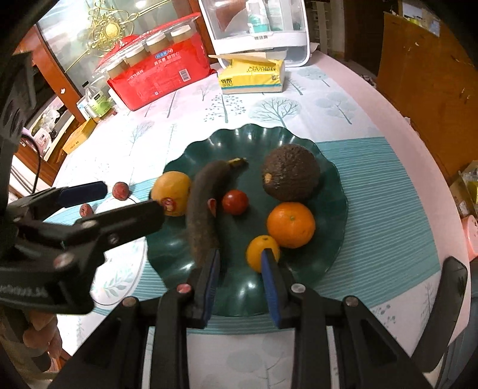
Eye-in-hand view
**Question:** in terms of distance from the camera, is the avocado @ (291, 172) farther or closer than the red date @ (86, 209)?
[1] closer
[2] farther
**Answer:** [1]

**Question:** In the wrist camera image, does the small tomato @ (234, 202) need to be moved right or left to be at the dark green scalloped plate @ (332, 257)?
[1] right
[2] left
**Answer:** [1]

**Question:** Tell me: right or left, which way does the lychee @ (120, 190) have to move to be centred across the width of the photo?
[1] right
[2] left
**Answer:** [1]

**Question:** which way does the red date @ (86, 209) need to move to get to the dark green scalloped plate @ (332, 257)? left or right?
[1] left
[2] right
**Answer:** [2]

